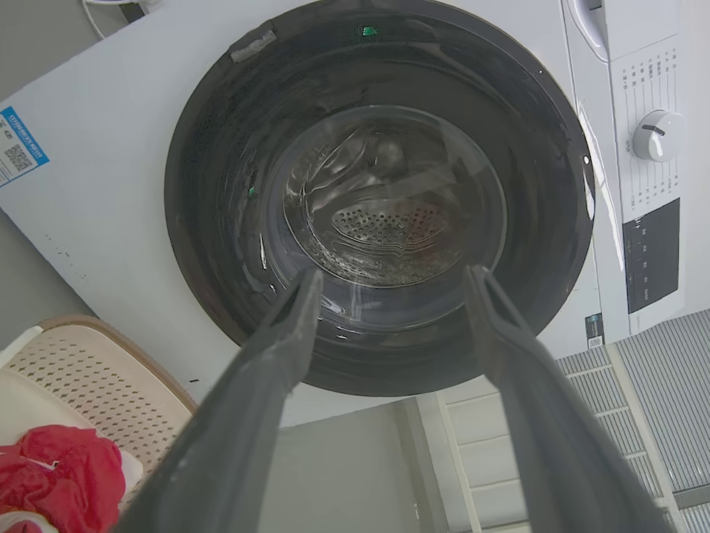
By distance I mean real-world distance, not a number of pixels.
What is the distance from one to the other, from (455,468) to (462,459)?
0.056 meters

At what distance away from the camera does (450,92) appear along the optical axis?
1.165ft

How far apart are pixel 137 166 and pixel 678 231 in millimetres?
697

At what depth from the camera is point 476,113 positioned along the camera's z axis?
361 mm

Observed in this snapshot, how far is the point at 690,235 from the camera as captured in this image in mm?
442

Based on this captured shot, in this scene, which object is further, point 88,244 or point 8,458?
point 88,244

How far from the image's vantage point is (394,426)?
5.573 feet

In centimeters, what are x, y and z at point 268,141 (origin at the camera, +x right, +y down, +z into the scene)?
(-9.3, -13.6, 40.6)

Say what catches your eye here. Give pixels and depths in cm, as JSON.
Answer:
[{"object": "door", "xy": [225, 186], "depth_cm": 42.6}]

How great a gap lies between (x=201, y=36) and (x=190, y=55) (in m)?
0.023

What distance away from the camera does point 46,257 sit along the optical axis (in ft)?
1.765

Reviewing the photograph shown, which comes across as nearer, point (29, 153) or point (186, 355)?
point (29, 153)

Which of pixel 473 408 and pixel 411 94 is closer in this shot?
pixel 411 94

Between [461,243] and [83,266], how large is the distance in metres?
0.522

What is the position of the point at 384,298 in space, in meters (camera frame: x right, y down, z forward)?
(0.046, 0.049, 0.561)

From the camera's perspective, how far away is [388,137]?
16.88 inches

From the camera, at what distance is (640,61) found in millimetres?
335

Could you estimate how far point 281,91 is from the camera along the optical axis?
1.205 ft
